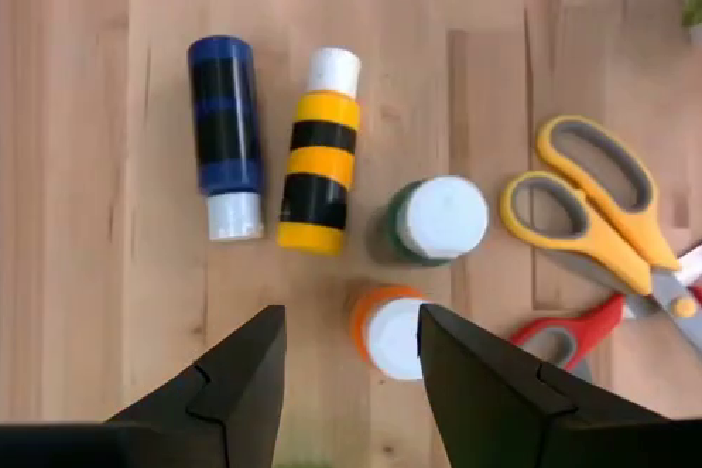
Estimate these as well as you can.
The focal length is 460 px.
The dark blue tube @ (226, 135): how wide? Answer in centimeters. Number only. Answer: 3.1
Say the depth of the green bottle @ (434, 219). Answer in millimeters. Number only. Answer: 151
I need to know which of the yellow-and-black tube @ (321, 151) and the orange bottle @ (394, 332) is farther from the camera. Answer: yellow-and-black tube
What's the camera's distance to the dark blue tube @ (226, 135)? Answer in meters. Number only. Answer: 0.221
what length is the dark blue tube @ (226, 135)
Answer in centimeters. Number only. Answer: 9.9
